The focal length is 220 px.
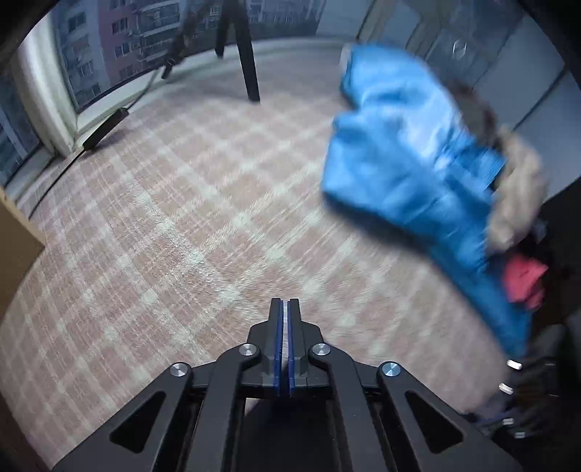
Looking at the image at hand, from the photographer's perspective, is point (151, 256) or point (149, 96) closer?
point (151, 256)

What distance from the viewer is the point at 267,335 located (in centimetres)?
8.8

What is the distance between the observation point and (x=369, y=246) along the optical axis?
0.704 ft

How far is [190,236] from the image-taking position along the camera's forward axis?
18.7 centimetres

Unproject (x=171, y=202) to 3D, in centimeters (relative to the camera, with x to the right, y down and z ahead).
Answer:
(-11.3, -4.2, 19.4)

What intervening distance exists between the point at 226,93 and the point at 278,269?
0.878 feet

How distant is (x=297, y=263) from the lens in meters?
0.20

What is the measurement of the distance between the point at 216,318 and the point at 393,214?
0.19 m

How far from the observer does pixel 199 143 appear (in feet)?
0.74

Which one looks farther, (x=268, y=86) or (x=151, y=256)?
(x=268, y=86)

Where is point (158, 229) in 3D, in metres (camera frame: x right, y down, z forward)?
(-0.121, -0.015, 0.183)

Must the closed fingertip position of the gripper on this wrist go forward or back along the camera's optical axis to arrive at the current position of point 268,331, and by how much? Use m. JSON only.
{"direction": "back", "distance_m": 0.039}

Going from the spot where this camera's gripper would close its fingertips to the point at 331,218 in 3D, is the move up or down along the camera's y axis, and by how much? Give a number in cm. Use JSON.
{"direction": "up", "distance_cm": 6.1}

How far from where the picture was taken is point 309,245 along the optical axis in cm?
20.5

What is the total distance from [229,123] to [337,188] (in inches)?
6.24

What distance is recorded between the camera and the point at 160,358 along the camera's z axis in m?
0.14

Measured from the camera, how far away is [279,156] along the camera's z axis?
0.23 metres

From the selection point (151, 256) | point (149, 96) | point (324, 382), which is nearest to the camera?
point (324, 382)

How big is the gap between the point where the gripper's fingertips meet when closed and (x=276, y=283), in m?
0.06

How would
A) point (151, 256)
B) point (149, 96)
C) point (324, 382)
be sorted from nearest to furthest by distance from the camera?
point (324, 382) < point (151, 256) < point (149, 96)

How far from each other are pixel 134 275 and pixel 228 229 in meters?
0.10

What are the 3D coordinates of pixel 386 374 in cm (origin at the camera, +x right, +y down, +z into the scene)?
(3.4, 4.4, 6.1)

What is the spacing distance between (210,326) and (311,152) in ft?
0.69

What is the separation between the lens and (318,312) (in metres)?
0.18

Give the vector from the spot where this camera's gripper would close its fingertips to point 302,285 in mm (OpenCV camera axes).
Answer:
(13, 0, 59)

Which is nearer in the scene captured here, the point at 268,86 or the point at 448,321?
the point at 448,321

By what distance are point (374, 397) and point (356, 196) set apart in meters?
0.18
